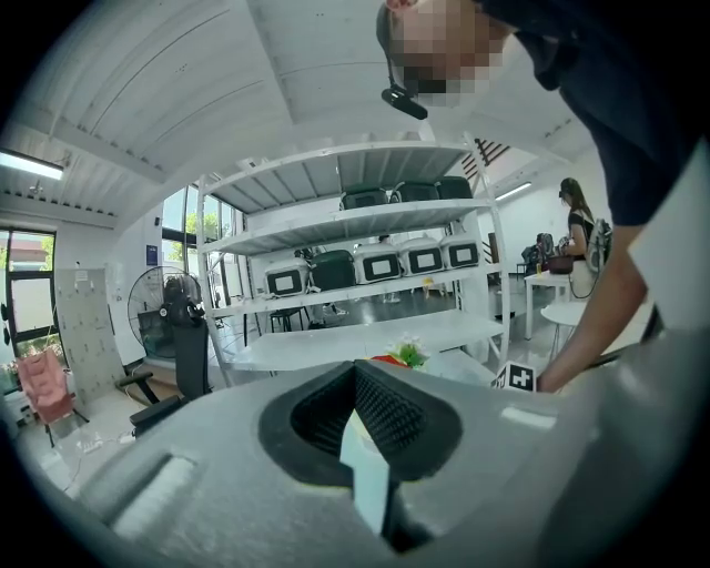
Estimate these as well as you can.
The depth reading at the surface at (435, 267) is 102.3 cm.
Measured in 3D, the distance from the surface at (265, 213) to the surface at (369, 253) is 109.8 cm.
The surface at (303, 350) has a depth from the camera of 107.4 cm.
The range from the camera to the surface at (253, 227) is 142.3 cm.
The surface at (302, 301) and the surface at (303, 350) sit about 43.0 cm from each other.
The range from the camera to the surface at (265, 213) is 140.9 cm.
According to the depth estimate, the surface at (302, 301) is 86.9 cm from the camera.
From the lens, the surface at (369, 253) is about 103.0 cm away.
